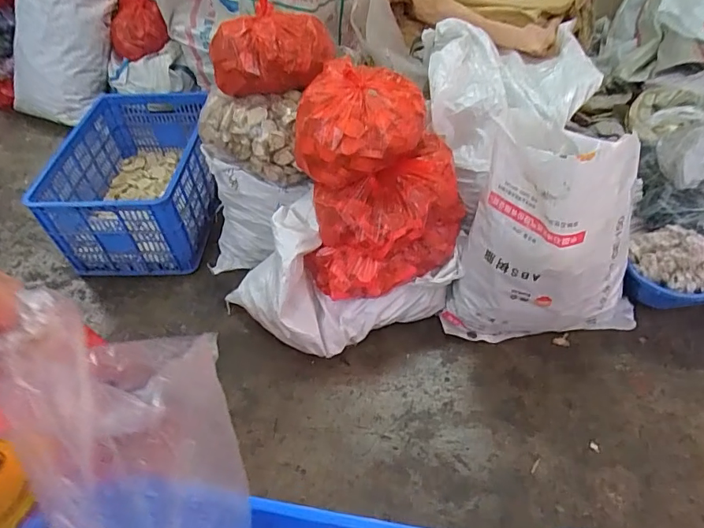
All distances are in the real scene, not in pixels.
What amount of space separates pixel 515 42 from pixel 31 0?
1910 millimetres

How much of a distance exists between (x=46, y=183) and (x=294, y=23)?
883 mm

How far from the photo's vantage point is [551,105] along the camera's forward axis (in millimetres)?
1340

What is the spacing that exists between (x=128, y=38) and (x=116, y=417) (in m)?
2.14

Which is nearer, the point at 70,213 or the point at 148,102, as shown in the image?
the point at 70,213

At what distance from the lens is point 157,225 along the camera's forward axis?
1.33 meters

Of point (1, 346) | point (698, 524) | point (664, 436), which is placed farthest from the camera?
point (664, 436)

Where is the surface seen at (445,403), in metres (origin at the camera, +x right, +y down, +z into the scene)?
(0.229, 0.342, 1.154)

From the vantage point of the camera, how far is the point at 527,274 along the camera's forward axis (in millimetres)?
1060

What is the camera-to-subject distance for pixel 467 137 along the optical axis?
4.371ft

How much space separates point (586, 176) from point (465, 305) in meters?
0.46

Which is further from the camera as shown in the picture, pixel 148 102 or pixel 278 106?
pixel 148 102

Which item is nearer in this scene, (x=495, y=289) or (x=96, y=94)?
(x=495, y=289)

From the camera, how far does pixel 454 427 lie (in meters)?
1.11

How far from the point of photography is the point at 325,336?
3.947 ft

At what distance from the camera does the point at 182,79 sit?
2000 millimetres

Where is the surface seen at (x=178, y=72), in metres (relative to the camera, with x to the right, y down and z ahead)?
(-0.750, -0.829, 2.025)

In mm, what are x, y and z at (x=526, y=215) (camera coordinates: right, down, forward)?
(382, -106, 1030)

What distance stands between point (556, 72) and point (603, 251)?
0.75m

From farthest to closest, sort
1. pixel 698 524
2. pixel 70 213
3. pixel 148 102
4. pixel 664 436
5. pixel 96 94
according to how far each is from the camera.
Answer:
1. pixel 96 94
2. pixel 148 102
3. pixel 70 213
4. pixel 664 436
5. pixel 698 524

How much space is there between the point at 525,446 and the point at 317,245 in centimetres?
67.3

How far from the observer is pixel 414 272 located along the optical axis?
1.20 m

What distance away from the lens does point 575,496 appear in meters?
0.99
